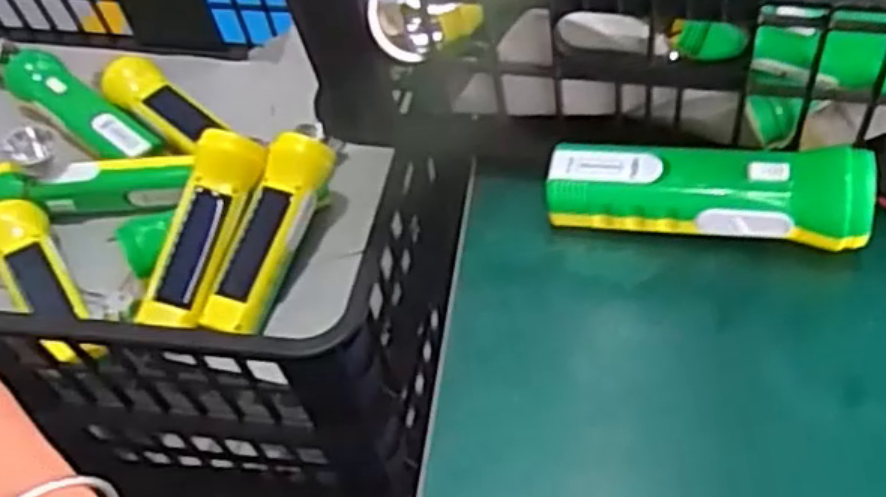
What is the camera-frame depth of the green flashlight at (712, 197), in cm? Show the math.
Opposite edges: (544, 195), (877, 197)
Physical span across the view ≈ 17.3 cm
Apparent span = sqrt((877 - 544)^2 + (197 - 195)^2) = 333 px
Focal length ≈ 900 px
Distance = focal length * physical span / apparent span = 900 * 17.3 / 333 = 46.8 cm
